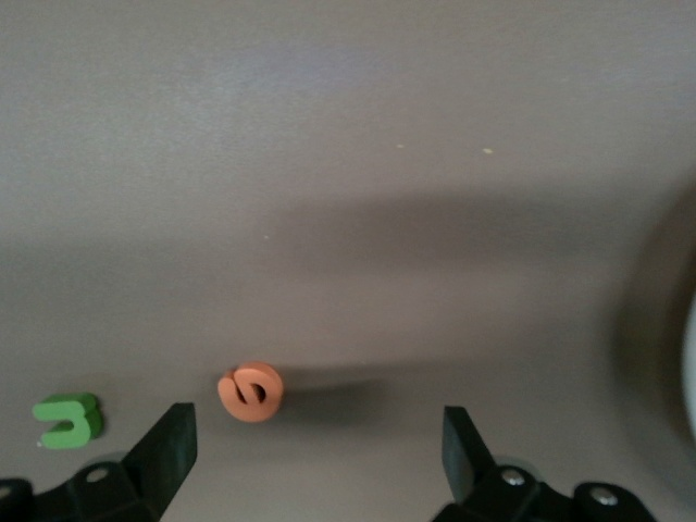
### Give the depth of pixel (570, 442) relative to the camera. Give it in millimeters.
It's 186 mm away.

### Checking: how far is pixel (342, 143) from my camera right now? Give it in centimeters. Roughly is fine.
About 16 cm.

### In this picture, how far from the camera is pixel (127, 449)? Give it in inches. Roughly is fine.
That's 8 in.

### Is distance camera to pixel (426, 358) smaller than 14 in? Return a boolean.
True

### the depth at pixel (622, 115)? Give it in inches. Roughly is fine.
Depth: 6 in.

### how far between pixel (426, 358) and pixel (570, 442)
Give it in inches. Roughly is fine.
Estimated: 3 in.

